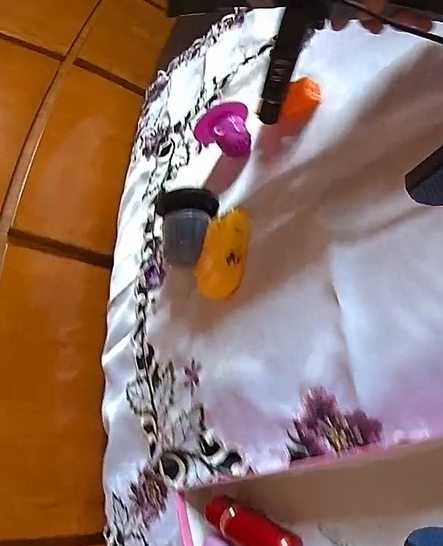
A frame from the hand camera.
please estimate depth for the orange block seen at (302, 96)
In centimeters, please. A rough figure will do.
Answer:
30 cm.
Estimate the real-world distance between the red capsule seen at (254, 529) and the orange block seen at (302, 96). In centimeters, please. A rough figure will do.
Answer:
32 cm.
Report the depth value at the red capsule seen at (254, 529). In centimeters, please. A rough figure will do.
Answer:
20 cm.
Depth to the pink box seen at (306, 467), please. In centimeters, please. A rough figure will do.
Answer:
18 cm.
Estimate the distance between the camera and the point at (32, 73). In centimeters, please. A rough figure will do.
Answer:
59 cm.
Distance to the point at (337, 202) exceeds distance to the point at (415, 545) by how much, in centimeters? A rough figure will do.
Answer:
18 cm.
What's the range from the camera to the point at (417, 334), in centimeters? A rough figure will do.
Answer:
18 cm.
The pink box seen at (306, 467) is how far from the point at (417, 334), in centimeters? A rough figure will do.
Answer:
9 cm.
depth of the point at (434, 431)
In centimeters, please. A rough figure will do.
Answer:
16 cm.
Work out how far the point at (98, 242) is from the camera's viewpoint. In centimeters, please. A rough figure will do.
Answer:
58 cm.
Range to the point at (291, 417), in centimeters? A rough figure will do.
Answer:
23 cm.
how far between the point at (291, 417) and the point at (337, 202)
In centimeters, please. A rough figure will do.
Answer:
14 cm.
